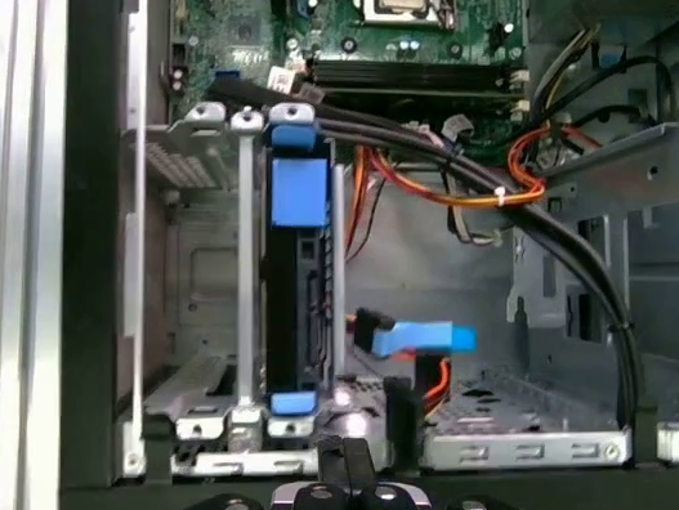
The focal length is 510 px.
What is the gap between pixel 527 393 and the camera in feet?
0.954

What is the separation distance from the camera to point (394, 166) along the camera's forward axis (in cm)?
35.2

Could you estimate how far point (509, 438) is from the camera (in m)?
0.195

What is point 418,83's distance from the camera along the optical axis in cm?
34.7

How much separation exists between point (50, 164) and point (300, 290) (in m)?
0.241

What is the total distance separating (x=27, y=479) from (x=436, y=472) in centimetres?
29.3

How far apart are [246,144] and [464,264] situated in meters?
0.216

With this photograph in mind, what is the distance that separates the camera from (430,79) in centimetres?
34.8

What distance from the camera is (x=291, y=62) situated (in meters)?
0.342

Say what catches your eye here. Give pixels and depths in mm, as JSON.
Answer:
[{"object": "disk", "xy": [294, 291], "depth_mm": 203}]

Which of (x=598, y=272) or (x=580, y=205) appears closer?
(x=598, y=272)

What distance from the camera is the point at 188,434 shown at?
0.190 meters

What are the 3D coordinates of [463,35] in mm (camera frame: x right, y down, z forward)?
(86, -154, 360)

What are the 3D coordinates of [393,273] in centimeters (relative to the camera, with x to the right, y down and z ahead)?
(3.8, 1.3, 36.3)

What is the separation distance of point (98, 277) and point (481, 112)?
0.273 meters

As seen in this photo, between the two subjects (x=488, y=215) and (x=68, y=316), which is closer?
(x=68, y=316)

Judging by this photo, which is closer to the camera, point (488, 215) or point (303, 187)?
point (303, 187)

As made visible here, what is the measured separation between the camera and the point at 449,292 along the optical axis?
14.47 inches
